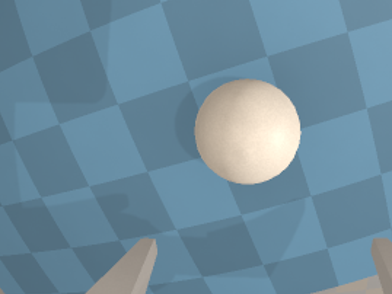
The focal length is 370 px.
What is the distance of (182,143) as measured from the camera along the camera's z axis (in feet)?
0.590

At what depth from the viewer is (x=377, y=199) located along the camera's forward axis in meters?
0.176

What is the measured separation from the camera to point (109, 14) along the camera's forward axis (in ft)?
0.525

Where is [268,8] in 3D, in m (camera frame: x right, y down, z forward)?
(0.030, -0.059, 0.147)

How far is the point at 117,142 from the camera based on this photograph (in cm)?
18.6

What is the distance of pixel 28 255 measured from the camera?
0.237 meters

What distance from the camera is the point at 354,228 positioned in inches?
7.28

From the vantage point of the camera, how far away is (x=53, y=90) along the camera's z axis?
18.1 centimetres

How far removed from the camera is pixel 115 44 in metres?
0.165

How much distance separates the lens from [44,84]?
18.1 centimetres
